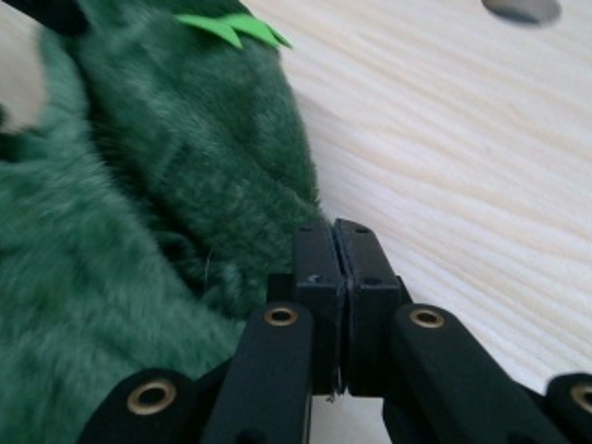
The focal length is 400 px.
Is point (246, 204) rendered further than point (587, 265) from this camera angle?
No

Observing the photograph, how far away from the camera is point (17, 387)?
104 mm

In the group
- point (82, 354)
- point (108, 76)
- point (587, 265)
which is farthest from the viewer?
point (587, 265)

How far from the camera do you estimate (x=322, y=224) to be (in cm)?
10.9

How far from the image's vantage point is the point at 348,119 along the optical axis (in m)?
0.20

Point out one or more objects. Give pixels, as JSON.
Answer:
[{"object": "fleece", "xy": [84, 230]}]

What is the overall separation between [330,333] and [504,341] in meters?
0.10

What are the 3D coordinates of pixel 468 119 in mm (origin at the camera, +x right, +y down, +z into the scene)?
(87, -52, 203)

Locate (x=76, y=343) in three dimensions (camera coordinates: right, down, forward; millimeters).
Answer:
(-65, 36, 118)

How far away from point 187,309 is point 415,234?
97mm

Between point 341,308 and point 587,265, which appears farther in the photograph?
point 587,265

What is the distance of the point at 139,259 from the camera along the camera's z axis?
13.3 centimetres

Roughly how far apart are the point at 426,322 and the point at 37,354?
10.7cm

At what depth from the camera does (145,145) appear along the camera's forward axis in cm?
13.7

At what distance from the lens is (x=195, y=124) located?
0.423 feet

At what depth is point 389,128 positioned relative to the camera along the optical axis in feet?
0.65

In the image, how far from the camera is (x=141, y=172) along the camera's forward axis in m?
0.14
